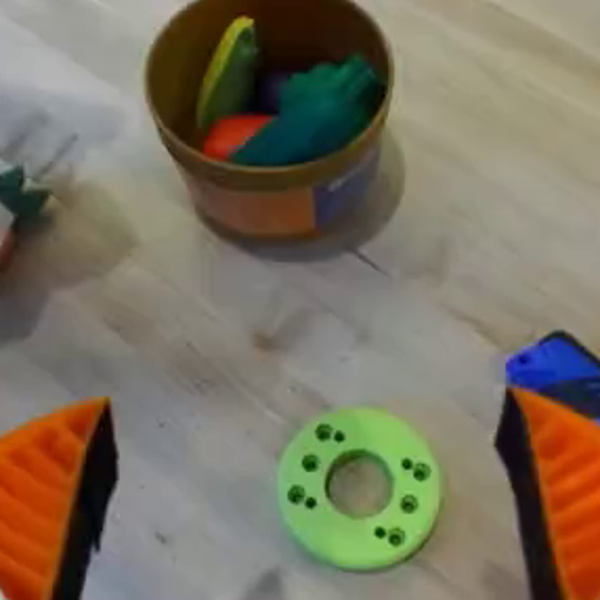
(1) Find the true width of the green disc. Measure in centimeters. No need to be exact.
Solution: Roughly 9 cm
(2) How far is the bucket from where the picture was taken in centimeters? No need to be exact.
Solution: Roughly 43 cm
